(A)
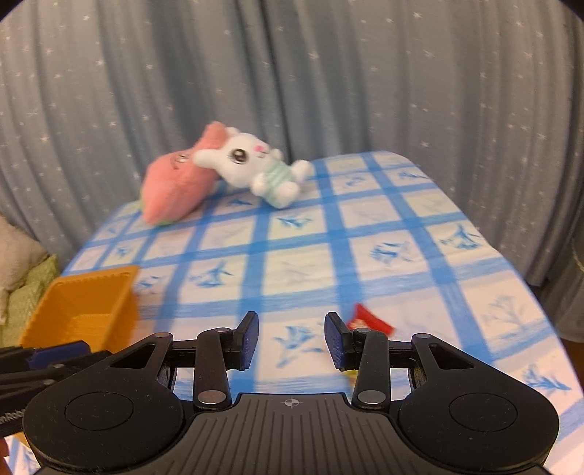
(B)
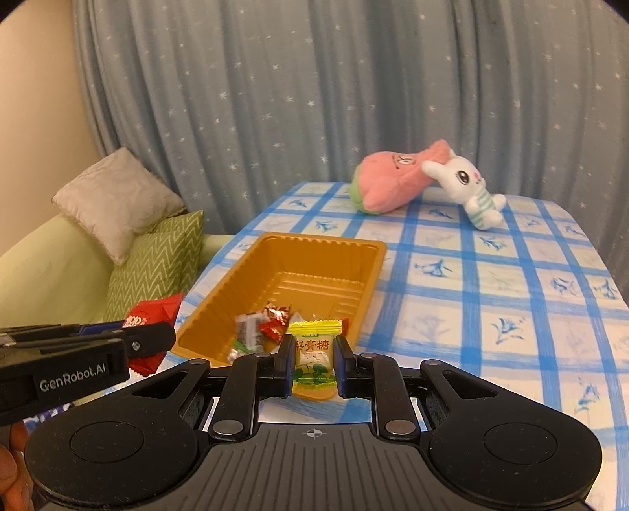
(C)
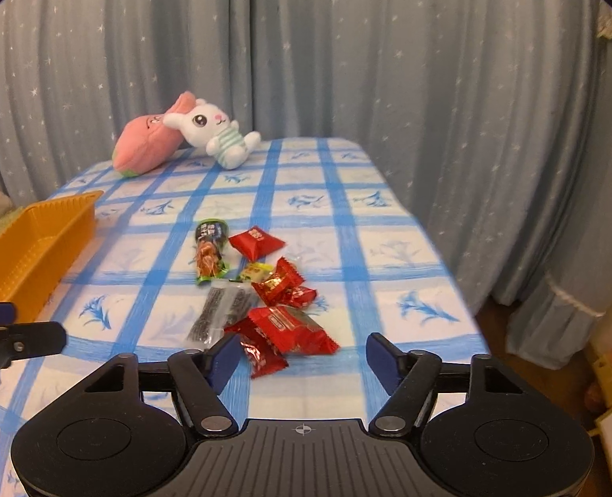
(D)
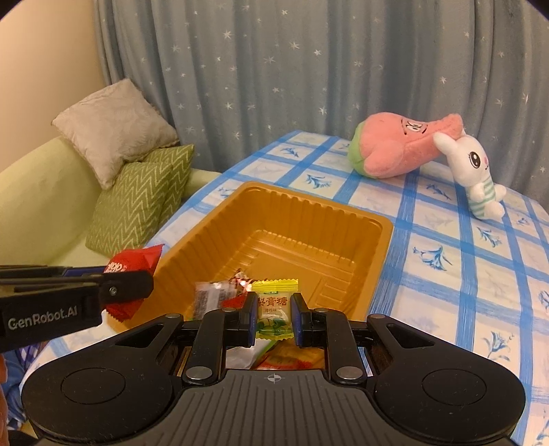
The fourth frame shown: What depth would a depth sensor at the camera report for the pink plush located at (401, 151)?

~40.5 cm

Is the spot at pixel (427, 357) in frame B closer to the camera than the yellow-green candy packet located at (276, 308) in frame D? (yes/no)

no

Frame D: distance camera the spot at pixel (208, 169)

~112.7 cm

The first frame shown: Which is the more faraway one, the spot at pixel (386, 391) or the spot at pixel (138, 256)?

the spot at pixel (138, 256)

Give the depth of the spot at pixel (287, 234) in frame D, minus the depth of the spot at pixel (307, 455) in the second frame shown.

32.3 cm

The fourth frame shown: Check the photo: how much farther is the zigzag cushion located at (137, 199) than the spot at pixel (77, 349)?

~52.2 cm

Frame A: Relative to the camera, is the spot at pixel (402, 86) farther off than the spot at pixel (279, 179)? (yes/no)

yes

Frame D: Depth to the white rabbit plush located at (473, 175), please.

~33.5 cm

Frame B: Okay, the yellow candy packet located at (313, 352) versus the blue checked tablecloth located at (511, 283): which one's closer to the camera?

the yellow candy packet

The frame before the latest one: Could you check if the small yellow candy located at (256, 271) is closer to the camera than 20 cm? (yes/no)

no

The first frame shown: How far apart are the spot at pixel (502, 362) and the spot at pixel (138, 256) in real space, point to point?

~57.2 cm

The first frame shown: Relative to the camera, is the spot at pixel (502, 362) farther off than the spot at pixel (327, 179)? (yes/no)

no

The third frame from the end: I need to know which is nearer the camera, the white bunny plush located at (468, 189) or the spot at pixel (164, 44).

the white bunny plush located at (468, 189)

